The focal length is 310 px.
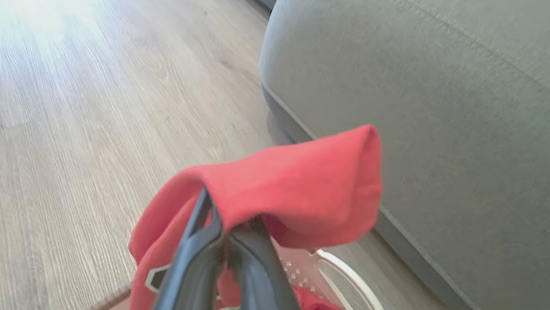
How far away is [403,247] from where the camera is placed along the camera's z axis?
45.5cm

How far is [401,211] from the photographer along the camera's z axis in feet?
1.39

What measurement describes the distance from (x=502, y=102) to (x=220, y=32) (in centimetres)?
72.2

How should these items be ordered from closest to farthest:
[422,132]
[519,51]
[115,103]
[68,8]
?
[519,51]
[422,132]
[115,103]
[68,8]

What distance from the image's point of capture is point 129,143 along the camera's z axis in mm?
559

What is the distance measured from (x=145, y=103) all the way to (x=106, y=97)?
84mm

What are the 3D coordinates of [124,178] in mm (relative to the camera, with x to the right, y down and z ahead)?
(-263, 42, 514)

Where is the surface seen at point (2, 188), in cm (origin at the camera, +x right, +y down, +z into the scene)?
(-44.8, 5.6, 45.1)

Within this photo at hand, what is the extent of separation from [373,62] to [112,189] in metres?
0.44

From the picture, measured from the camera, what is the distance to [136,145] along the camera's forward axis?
0.56m

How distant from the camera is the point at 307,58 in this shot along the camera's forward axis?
45.6 cm

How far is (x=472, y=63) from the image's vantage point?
1.055ft

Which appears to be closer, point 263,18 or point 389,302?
point 389,302

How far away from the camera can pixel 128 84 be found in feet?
2.15

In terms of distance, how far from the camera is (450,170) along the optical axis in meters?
0.35

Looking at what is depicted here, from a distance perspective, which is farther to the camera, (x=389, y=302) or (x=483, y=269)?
(x=389, y=302)

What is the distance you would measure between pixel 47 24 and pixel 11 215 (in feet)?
1.85

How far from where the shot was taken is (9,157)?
0.49 meters

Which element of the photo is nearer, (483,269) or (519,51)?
(519,51)

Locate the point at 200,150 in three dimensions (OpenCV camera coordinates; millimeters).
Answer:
(-144, -8, 587)

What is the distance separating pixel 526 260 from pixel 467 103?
168 mm

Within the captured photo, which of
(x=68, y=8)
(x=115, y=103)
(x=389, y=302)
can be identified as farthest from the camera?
(x=68, y=8)

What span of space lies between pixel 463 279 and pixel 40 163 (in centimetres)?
65.2
